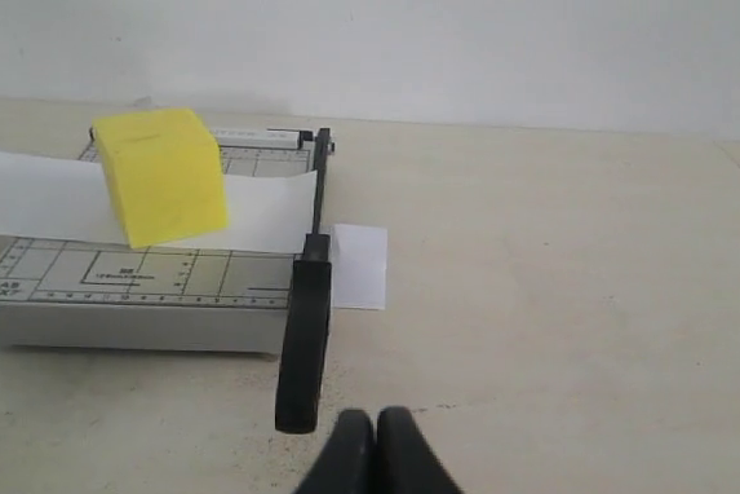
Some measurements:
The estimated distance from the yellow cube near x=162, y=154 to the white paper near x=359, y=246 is 160 mm.
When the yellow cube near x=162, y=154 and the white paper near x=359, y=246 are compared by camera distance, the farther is the white paper.
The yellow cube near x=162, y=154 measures 68 mm across.
